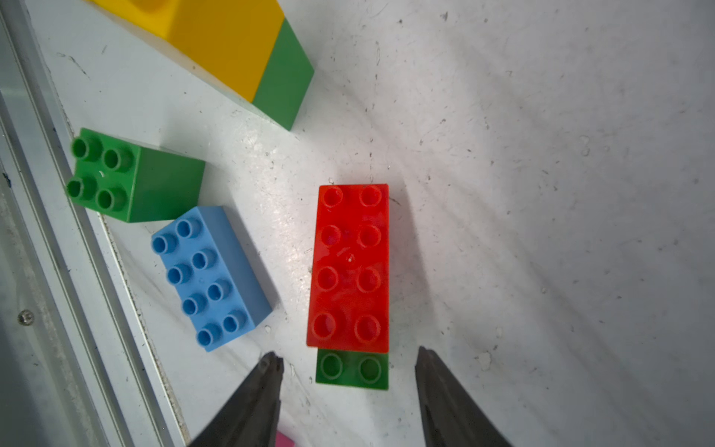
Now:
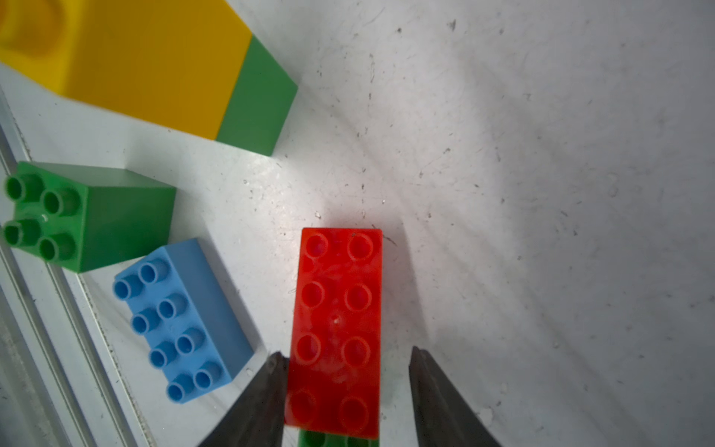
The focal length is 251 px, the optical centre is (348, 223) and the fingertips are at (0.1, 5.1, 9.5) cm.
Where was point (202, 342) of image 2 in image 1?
[229, 292]
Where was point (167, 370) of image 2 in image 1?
[195, 320]
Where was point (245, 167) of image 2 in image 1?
[268, 141]
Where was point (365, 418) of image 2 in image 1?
[377, 332]
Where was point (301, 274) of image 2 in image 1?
[319, 221]
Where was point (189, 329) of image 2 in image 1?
[218, 279]
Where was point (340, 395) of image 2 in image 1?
[355, 315]
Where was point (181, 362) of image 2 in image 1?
[209, 312]
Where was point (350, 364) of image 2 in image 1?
[364, 290]
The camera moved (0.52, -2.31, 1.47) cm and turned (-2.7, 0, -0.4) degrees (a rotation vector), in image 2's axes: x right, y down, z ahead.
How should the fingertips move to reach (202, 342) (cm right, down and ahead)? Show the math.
In image 1: (229, 292)
Lens distortion: small
Corrected for the turn = (229, 292) rotated by (2.7, 0, 0.4) degrees = (230, 279)
Disparity in y = 279 - 342 = -63 px
Pixels from centre = 279 - 223 = 56 px
Depth = (focal length * move down - pixels from centre * move ahead) / disparity = (251 * (-2.31) - 56 * 1.47) / (-63) = (-579.81 - 82.32) / (-63) = -662.13 / (-63) = 10.5 cm
Right of the camera: about -6.1 cm
Down from the camera: about 4.6 cm
From the fingertips = (right, down, depth) - fingertips = (-6.1, 4.6, 10.5) - (0.1, 5.1, 9.5) = (-6.2, -0.5, 1.0) cm
Between the fingers? no
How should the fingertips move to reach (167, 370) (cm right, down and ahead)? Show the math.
In image 1: (195, 320)
Lens distortion: small
Corrected for the turn = (195, 320) rotated by (2.7, 0, 0.4) degrees = (197, 306)
Disparity in y = 306 - 370 = -64 px
Pixels from centre = 306 - 223 = 83 px
Depth = (focal length * move down - pixels from centre * move ahead) / disparity = (251 * (-2.31) - 83 * 1.47) / (-64) = (-579.81 - 122.01) / (-64) = -701.82 / (-64) = 11.0 cm
Right of the camera: about -8.0 cm
Down from the camera: about 6.0 cm
From the fingertips = (right, down, depth) - fingertips = (-8.0, 6.0, 11.0) - (0.1, 5.1, 9.5) = (-8.1, 0.9, 1.5) cm
Between the fingers? no
